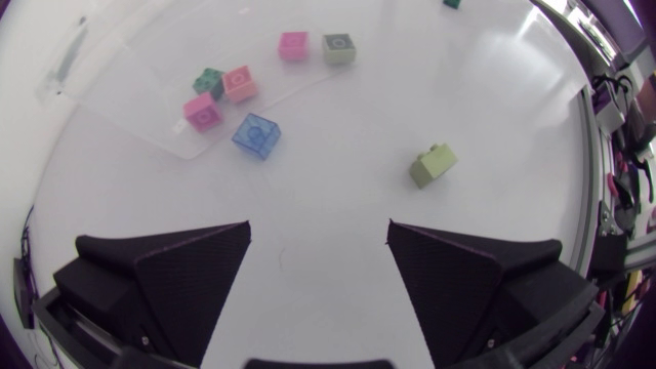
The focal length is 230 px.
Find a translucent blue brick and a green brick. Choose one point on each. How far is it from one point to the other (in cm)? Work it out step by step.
Translucent blue brick: at (256, 137), depth ≈ 19.8 cm
Green brick: at (434, 163), depth ≈ 17.0 cm
Offset in the image plane ≈ 14.9 cm
Depth offset = 19.8 − 17.0 = 2.8 cm
Total distance = √(offset in the image plane² + depth offset²) = √(14.9² + 2.8²) = 15.2 cm
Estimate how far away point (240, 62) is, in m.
0.26
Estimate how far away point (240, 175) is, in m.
0.21
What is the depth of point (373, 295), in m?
0.17
